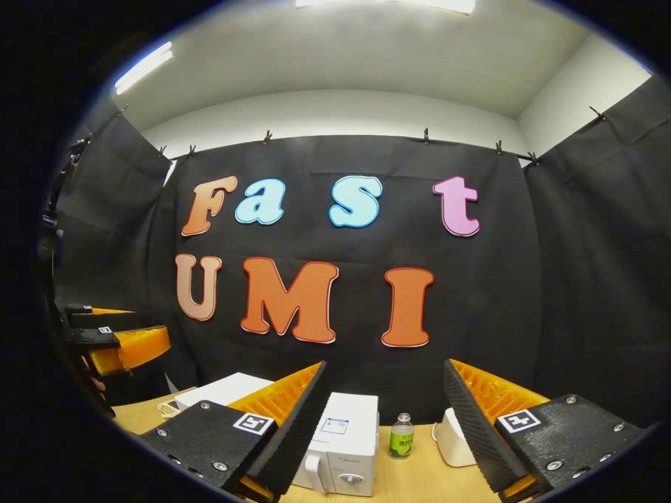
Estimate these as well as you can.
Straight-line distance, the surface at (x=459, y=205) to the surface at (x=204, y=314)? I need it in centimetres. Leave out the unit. 107.0
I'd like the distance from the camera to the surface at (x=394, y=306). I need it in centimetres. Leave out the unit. 70.0
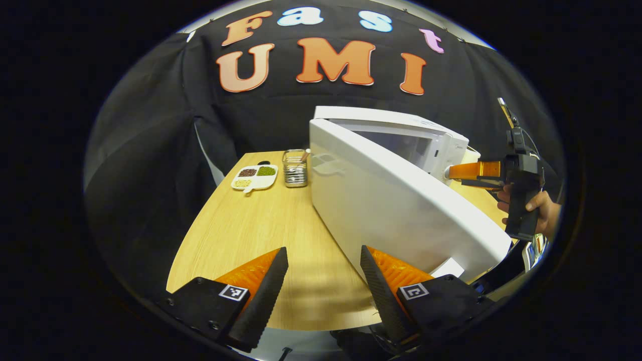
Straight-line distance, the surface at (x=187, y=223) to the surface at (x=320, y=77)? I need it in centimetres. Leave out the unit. 108.6
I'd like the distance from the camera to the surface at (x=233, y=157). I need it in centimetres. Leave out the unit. 90.2
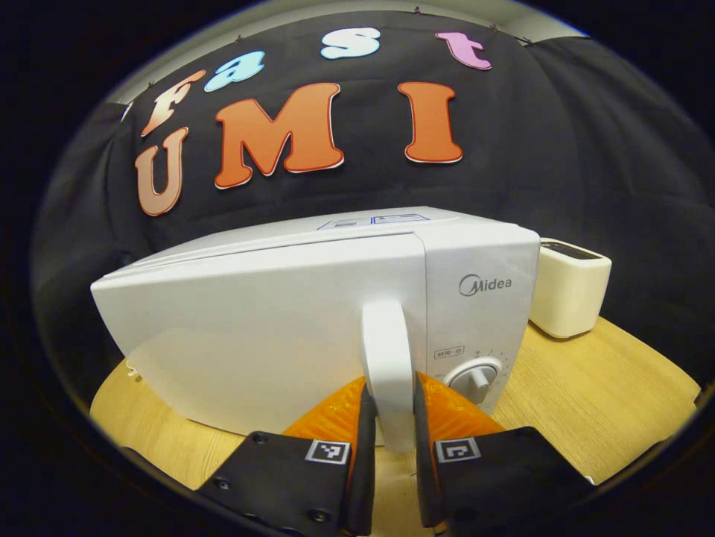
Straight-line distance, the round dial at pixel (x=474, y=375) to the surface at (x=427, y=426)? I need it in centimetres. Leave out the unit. 6.9
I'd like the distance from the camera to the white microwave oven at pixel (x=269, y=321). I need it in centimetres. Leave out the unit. 12.1
